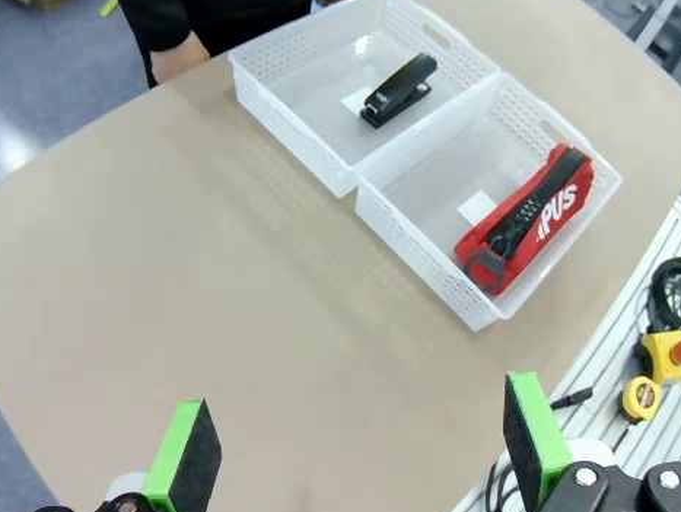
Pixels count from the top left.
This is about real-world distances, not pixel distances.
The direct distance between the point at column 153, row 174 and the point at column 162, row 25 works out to twenty-two centimetres.
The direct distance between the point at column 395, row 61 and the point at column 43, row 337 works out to fifty-nine centimetres.
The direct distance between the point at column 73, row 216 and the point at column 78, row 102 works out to one hundred forty-five centimetres.
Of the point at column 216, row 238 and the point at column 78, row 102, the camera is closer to the point at column 216, row 238.
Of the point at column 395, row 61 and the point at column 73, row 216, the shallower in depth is the point at column 73, row 216.
